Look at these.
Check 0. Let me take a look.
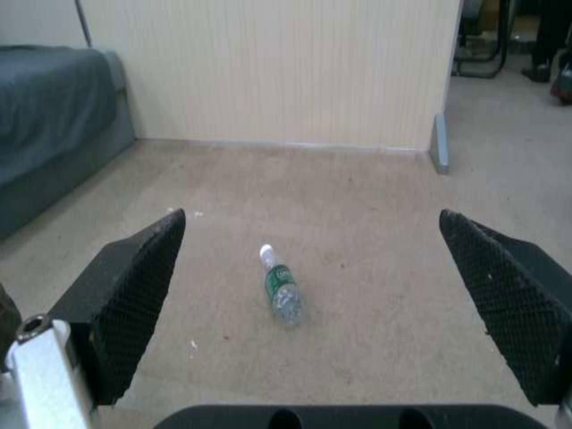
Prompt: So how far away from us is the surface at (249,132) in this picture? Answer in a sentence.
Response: The camera is 118.5 cm from the surface at (249,132).

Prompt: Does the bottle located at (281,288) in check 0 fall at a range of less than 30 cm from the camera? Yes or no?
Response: no

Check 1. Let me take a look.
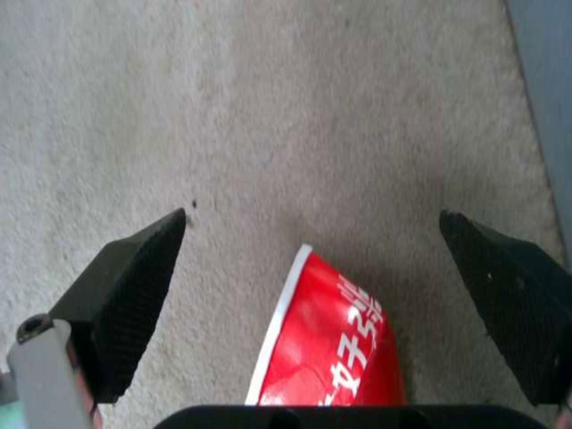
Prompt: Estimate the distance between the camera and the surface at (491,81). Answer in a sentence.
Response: The camera is 15.8 cm from the surface at (491,81).

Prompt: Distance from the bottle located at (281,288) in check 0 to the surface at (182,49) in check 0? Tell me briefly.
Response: Around 89.0 cm.

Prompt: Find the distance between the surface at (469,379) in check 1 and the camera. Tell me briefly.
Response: 14.9 cm, roughly.

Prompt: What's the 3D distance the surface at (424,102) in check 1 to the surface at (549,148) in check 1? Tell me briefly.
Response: Just about 6.4 cm.

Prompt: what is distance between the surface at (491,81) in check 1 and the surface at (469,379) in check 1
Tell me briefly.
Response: Somewhere around 12.0 cm.

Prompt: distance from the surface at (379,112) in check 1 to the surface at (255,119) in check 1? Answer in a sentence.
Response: I'd say 7.1 cm.

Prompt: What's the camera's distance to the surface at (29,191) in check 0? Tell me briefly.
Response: Somewhere near 82.7 cm.

